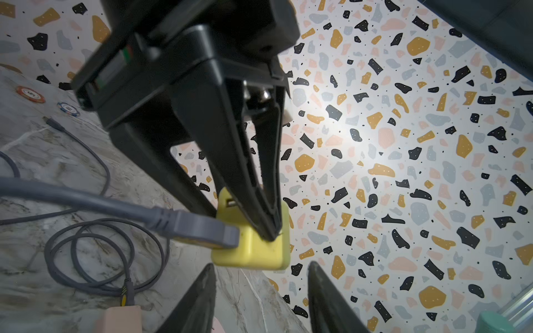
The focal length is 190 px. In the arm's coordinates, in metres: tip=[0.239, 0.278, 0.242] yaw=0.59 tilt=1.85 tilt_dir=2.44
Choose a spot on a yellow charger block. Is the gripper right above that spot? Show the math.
Yellow charger block: at (253, 253)
Spot straight below the gripper: (263, 272)
Gap right in the image ≈ -0.013 m
Gap up in the image ≈ -0.008 m (measured in the arm's xy plane; from this camera angle, the point appears above the landing spot)
Image right, in the arm's axes = (cos(yaw), sin(yaw)) = (cos(0.59), sin(0.59)) = (0.831, 0.556)
Image up, in the arm's axes = (-sin(yaw), cos(yaw)) = (-0.556, 0.831)
Move = gap right × image right + gap up × image up = -0.013 × (0.831, 0.556) + (-0.008) × (-0.556, 0.831) = (-0.006, -0.014) m
New position = tip + move = (0.239, 0.278) + (-0.006, -0.014) = (0.233, 0.264) m
Distance to move = √((-0.006)² + (-0.014)²) = 0.015 m
Lined up (within 0.02 m)? 0.015 < 0.02, so yes
